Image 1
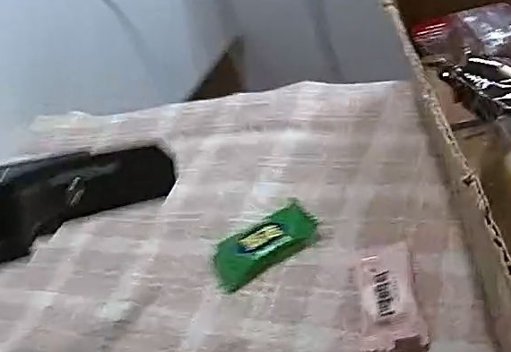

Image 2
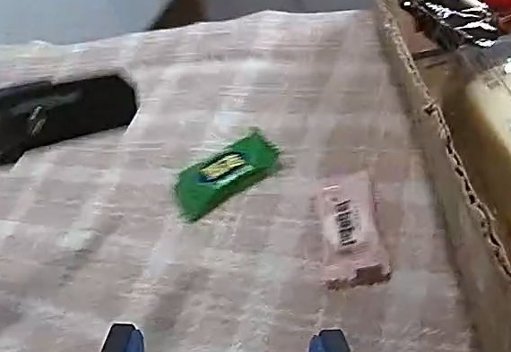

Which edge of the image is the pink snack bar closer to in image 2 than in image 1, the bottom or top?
top
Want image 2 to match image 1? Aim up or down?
up
